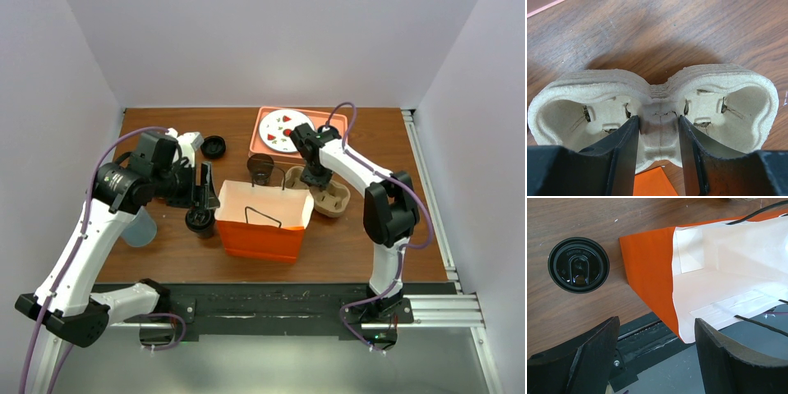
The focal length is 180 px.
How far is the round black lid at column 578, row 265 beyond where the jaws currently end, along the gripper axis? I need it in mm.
About 124mm.
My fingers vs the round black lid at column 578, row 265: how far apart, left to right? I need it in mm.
Left by 124mm.
